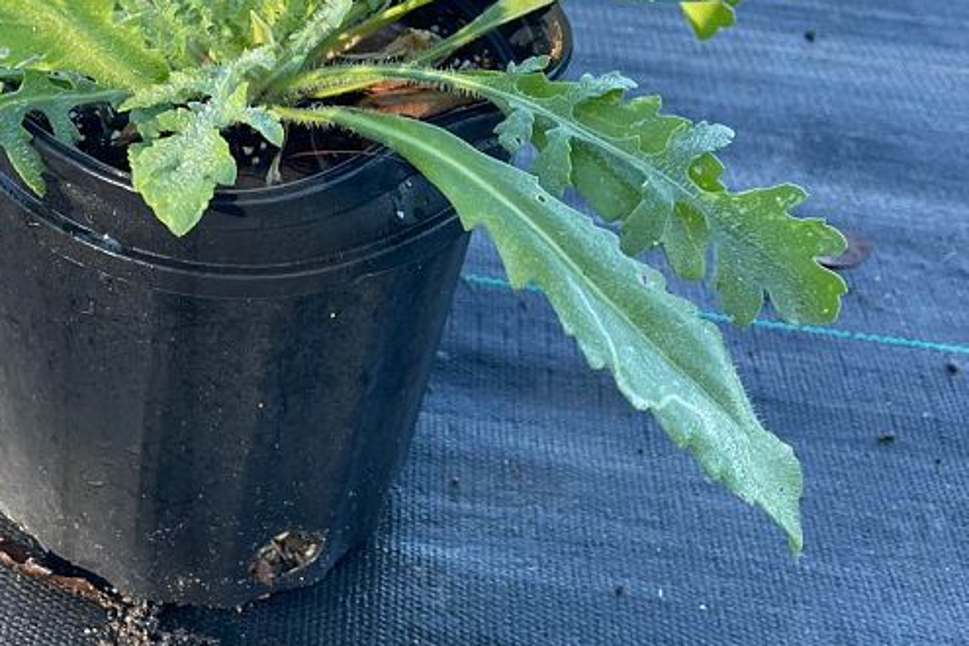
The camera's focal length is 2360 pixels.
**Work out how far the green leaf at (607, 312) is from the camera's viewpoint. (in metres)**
0.594 metres, roughly.

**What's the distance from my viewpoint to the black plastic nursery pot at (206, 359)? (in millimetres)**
656 millimetres from the camera.

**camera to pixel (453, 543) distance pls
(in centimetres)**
I'd say 75.0 centimetres.

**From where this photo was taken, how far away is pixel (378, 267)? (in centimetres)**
Maybe 64.8 centimetres.

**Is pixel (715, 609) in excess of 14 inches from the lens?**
Yes.

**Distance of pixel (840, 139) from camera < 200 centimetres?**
Yes.

